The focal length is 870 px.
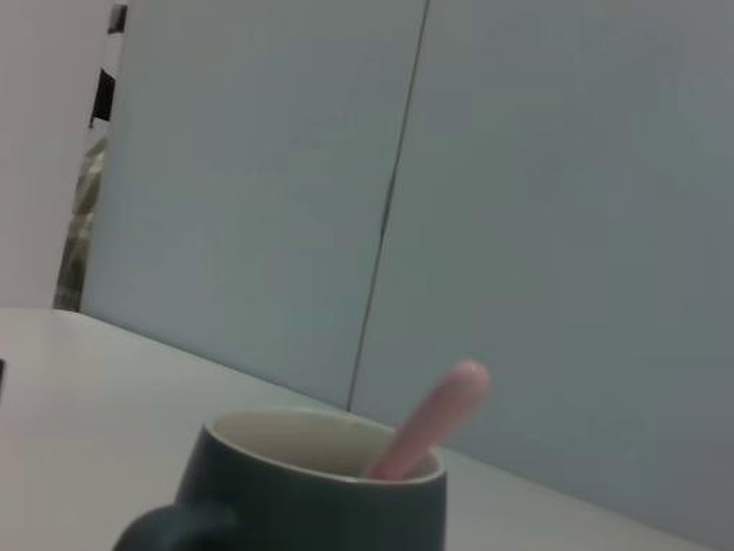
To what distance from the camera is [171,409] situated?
623 mm

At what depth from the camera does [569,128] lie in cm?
63.8

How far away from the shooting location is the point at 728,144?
1.900ft

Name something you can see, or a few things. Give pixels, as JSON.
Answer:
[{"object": "cup", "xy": [316, 531]}]

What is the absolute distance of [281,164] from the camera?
2.650 feet

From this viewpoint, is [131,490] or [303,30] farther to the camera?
[303,30]

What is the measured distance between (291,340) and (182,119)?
10.63 inches

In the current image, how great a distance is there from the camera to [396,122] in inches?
28.71

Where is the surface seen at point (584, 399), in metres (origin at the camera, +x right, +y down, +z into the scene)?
(0.158, 0.090, 0.629)

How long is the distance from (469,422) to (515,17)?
31.5 centimetres

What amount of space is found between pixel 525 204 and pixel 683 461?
0.214 metres

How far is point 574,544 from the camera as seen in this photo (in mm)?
505

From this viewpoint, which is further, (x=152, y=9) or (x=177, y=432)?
(x=152, y=9)

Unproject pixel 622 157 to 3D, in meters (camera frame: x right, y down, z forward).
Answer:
(0.182, -0.084, 0.617)

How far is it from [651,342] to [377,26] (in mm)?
352

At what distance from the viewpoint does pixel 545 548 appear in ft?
1.600

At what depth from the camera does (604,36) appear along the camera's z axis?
0.625 meters

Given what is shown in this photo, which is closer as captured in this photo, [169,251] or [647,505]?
[647,505]
